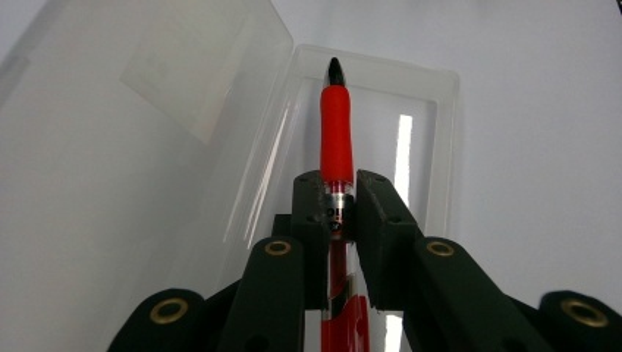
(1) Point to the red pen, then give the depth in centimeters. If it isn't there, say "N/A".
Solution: x=336, y=135, 10 cm
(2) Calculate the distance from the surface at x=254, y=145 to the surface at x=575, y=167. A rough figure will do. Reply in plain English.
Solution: My estimate is 14 cm.
